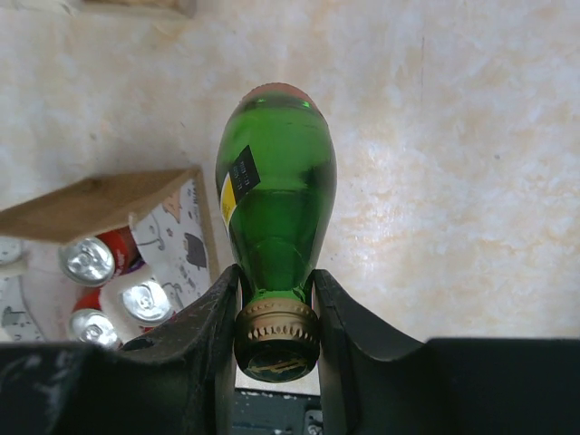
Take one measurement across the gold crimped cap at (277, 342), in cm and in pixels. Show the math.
Actual size: about 2.8 cm
Edges: (277, 298), (277, 381)
Apparent size = 381 - 298 = 83 px
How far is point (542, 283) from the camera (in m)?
0.44
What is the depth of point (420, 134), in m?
0.39
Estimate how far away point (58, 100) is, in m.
0.39
